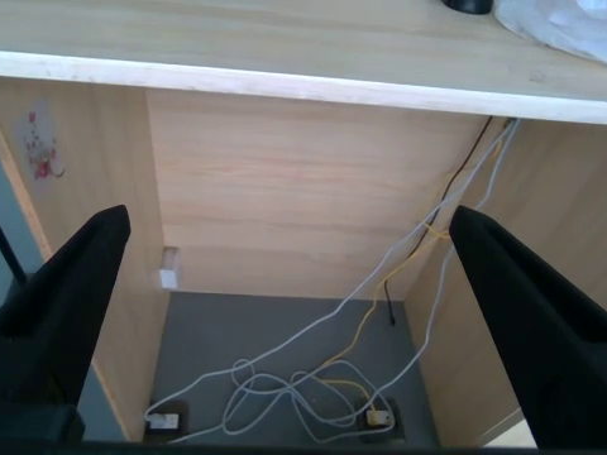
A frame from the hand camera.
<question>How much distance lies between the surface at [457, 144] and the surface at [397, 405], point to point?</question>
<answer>0.683m</answer>
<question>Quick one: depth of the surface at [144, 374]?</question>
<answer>0.968m</answer>
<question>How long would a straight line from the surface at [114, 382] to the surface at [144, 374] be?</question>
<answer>0.253m</answer>
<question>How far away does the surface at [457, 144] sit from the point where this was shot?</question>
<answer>0.973m</answer>
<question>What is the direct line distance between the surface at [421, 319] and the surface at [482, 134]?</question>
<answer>0.546m</answer>
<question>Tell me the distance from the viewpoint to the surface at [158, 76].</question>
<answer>0.300m</answer>
